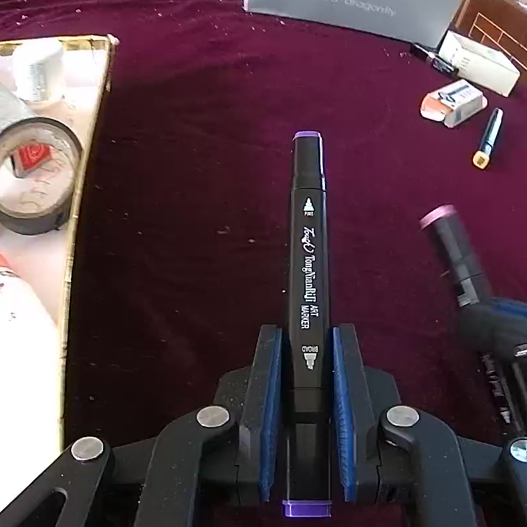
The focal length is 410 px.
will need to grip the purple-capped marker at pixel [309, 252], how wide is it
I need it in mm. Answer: About 13 millimeters.
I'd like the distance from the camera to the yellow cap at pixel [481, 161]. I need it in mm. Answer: About 328 millimeters from the camera.
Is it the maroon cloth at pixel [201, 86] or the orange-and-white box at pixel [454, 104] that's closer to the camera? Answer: Going with the maroon cloth.
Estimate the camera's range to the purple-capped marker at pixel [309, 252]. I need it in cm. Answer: 13.1 centimeters, roughly.
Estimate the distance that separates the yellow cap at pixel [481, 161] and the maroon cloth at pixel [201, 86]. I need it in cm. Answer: About 24.4 centimeters apart.
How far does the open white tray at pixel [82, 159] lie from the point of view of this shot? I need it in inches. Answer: Roughly 6.2 inches.
